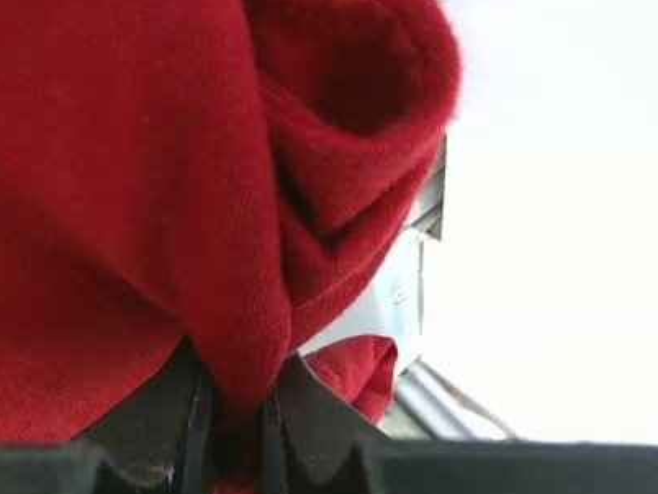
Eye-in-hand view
Looking at this photo, what's the depth of the spot at pixel 167,378 (centimeters)?
10.1

What's the depth to the spot at pixel 516,210 (centimeters)?
30.6

Need depth of the spot at pixel 113,180 from the camera. I need it in centimeters.
14.5

Of the two, the spot at pixel 594,298 and the spot at pixel 126,100, which one is farther back?
spot at pixel 594,298

What depth would a depth sensor at the camera report for the spot at pixel 464,403 (centimeters)?
51.2

How far would I have to move to get from the spot at pixel 516,210 to the spot at pixel 464,403 in a straight line (centimeters)?
24.9

